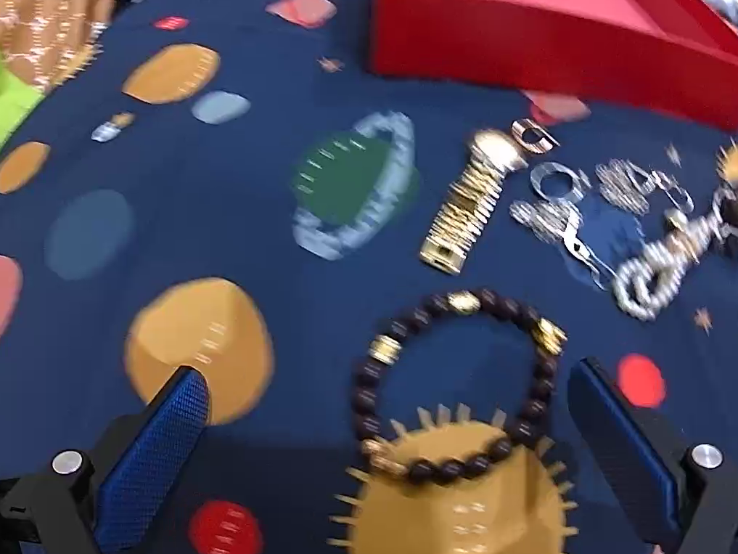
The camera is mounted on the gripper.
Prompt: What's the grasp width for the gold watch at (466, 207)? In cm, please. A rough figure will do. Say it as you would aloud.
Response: Two centimetres

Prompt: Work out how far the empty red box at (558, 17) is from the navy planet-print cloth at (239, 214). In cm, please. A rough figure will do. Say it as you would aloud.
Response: Sixteen centimetres

